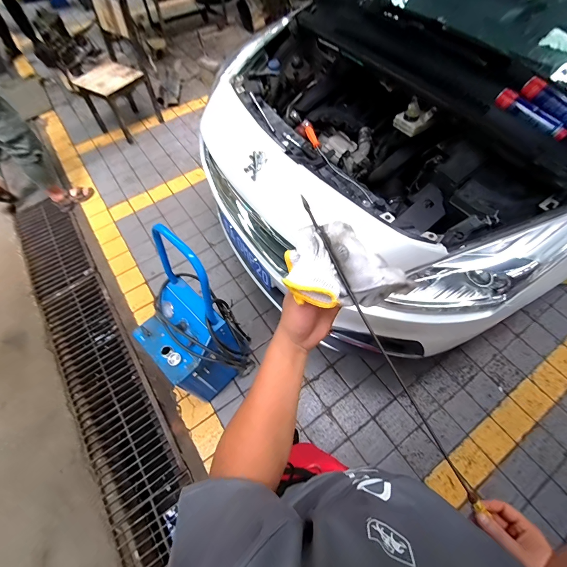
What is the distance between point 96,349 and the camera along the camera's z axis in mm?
1681

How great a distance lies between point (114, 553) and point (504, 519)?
5.072 ft

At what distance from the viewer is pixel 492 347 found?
1.538m

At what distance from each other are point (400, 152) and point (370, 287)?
1.037m

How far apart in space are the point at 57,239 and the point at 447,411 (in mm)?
2634

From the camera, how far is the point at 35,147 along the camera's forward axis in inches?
69.50

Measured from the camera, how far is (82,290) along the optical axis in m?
1.838

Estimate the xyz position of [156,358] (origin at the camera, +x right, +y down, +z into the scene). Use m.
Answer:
(-0.487, 0.288, 1.115)

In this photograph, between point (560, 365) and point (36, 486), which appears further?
point (560, 365)

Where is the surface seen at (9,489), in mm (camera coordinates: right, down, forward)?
(-1218, 913, 1292)

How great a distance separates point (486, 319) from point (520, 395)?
35.31 inches

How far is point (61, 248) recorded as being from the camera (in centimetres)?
200.3

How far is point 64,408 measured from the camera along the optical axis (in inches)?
58.37

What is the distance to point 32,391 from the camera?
1.472 metres

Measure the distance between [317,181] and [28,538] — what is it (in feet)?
6.142

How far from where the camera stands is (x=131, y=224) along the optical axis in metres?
2.035

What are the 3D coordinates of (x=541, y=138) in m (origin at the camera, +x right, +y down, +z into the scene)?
(0.752, -0.424, 0.853)

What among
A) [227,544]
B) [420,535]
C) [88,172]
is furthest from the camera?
[88,172]

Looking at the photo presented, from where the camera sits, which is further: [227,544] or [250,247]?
[250,247]

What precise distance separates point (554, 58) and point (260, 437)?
1.459 meters

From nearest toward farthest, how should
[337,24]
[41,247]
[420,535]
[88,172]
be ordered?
[420,535], [337,24], [41,247], [88,172]

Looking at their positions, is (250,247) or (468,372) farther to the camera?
(468,372)

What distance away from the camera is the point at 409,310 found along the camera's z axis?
2.953 ft
